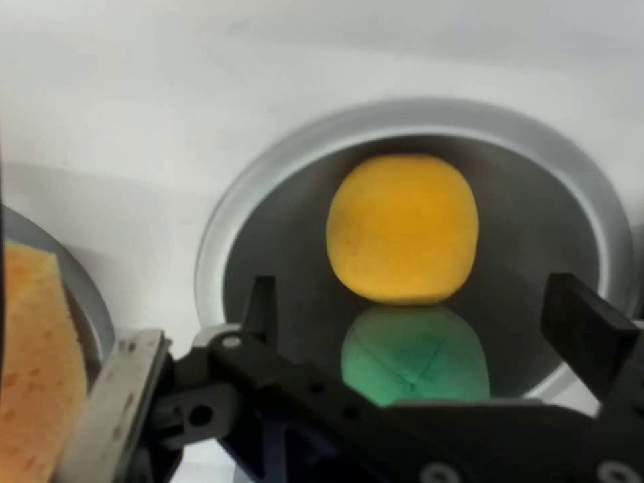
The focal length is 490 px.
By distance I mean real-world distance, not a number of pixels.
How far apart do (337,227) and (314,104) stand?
44 mm

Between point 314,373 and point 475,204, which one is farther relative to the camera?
point 475,204

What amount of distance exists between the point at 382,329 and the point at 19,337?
0.125 m

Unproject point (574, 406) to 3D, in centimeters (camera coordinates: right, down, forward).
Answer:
(11.0, 7.2, 21.4)

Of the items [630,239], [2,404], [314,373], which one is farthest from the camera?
[630,239]

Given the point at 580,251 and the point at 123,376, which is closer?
the point at 123,376

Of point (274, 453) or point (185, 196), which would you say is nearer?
point (274, 453)

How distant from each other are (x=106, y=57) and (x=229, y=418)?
115 millimetres

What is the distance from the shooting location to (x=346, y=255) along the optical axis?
0.179 m

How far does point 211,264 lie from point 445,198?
0.090m

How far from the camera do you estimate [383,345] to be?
0.198 metres

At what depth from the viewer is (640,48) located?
144 mm

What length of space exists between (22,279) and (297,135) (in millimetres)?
94

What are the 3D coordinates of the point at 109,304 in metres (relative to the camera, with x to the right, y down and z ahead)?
(-0.086, 0.025, 0.200)

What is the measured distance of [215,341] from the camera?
11.5cm

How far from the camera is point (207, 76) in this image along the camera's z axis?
154 mm

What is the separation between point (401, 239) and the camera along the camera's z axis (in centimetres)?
17.0

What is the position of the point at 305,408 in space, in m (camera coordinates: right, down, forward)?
(-0.003, 0.029, 0.085)

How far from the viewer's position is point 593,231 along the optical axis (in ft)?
0.567

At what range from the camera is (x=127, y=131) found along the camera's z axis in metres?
0.164

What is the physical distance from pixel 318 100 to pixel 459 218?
2.45 inches

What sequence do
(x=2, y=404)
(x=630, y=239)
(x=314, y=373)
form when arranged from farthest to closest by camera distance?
(x=630, y=239), (x=2, y=404), (x=314, y=373)

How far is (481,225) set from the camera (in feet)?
0.606
